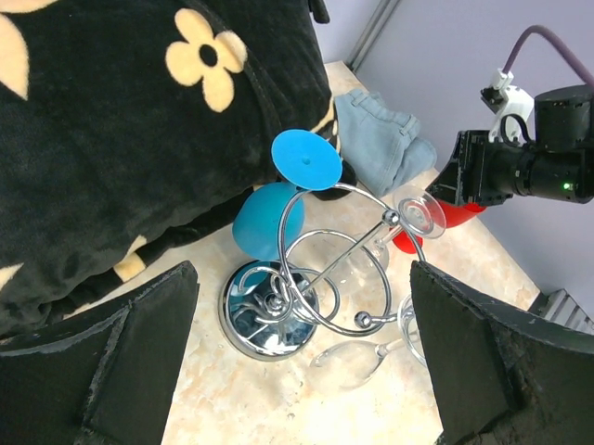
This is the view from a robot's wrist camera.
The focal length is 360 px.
Of the surface at (157, 363) and the surface at (563, 111), the one farther from the camera is the surface at (563, 111).
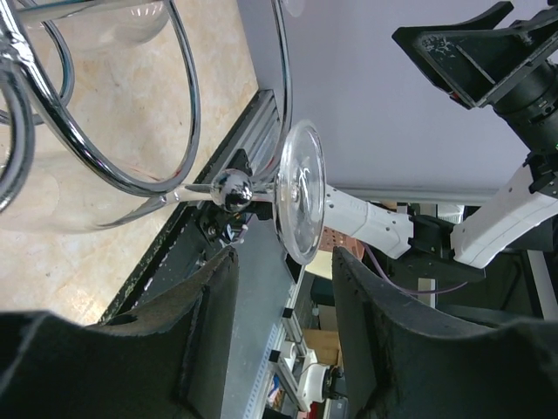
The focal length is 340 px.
Of the surface at (138, 60) and the surface at (395, 300), the one farther from the camera is the surface at (138, 60).
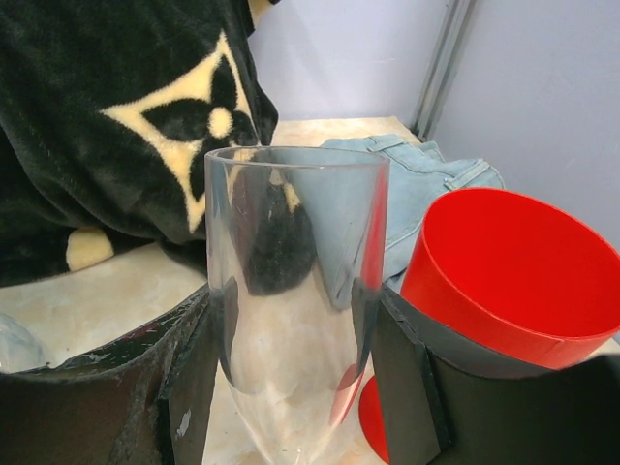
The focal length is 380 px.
Of the surface at (43, 147) and the surface at (487, 160), the one farther from the camera is the surface at (487, 160).
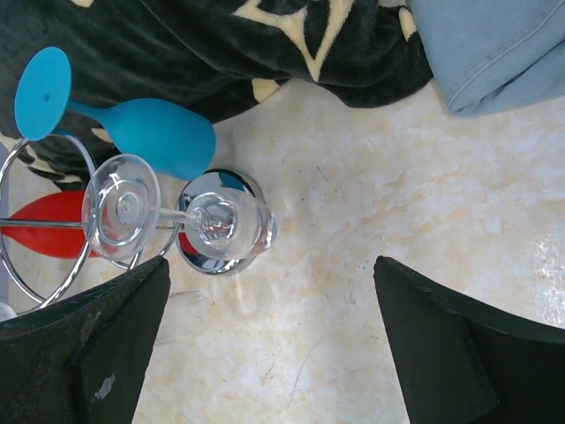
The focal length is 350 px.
Of the surface at (359, 180) and the surface at (420, 334), the one farther from the camera is the surface at (359, 180).
